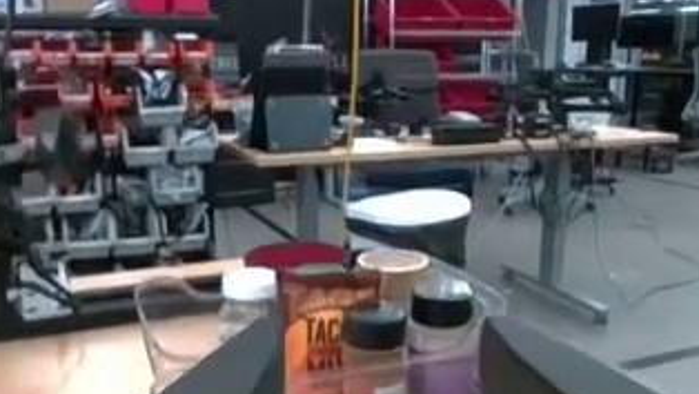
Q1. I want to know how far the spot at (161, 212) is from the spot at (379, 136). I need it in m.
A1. approx. 0.90 metres

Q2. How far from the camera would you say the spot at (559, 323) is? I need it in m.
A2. approx. 2.99 metres

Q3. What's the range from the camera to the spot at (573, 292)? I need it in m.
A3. approx. 3.19 metres

